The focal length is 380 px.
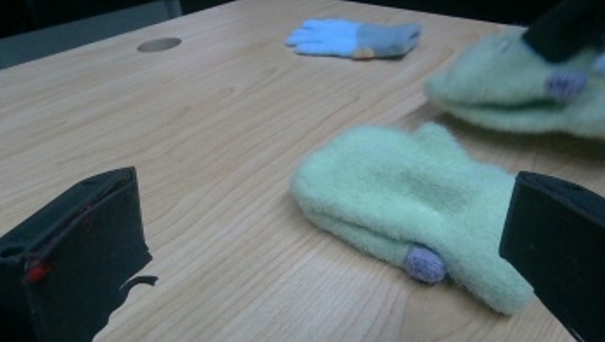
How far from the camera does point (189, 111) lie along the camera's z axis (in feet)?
0.928

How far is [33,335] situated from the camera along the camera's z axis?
58 mm

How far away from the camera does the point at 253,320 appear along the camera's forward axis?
0.142 meters

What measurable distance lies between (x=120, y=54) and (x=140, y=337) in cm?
35.7

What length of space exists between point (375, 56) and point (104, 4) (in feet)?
5.290

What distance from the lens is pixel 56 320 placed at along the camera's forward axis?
62mm

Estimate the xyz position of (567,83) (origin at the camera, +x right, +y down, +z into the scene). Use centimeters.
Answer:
(13.0, -4.3, 18.9)

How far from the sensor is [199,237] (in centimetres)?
17.7

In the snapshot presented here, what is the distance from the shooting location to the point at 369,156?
0.586 ft

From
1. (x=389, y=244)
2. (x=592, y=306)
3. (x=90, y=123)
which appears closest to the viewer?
(x=592, y=306)

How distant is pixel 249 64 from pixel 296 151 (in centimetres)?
15.7

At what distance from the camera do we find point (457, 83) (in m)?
0.225

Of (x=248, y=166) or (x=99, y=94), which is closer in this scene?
(x=248, y=166)

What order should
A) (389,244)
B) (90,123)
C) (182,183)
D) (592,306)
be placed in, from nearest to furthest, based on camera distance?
(592,306) < (389,244) < (182,183) < (90,123)

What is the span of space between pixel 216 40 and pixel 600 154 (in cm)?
35.9

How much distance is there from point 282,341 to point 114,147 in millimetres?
182

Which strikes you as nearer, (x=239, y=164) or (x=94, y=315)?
(x=94, y=315)

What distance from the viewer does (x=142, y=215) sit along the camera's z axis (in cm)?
19.1

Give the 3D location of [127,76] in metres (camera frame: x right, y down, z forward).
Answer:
(-0.167, -0.090, 0.350)

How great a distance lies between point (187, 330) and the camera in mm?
139

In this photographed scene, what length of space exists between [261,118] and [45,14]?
1.666m

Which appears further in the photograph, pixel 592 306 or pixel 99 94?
pixel 99 94

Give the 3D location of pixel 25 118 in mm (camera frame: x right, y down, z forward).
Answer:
(-223, -43, 291)
